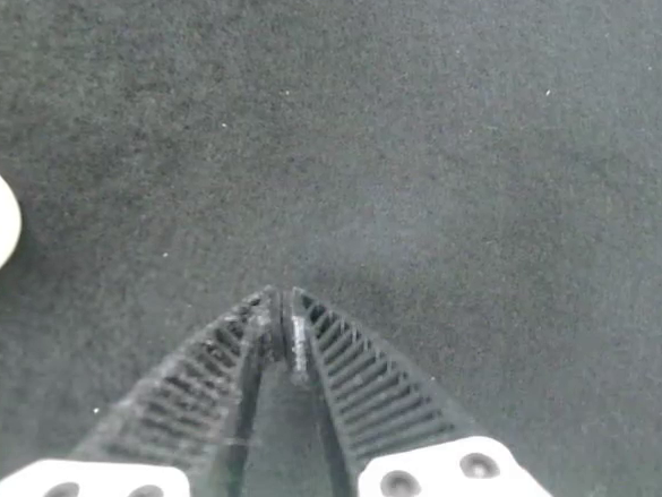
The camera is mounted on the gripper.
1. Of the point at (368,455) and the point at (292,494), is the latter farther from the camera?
yes
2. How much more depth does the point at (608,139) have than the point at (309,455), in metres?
0.04 meters
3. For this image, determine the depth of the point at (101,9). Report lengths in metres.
0.16 meters
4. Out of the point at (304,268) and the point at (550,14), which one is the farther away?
the point at (550,14)
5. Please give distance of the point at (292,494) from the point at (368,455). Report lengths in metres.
0.08 meters
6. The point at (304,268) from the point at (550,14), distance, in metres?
0.13 meters
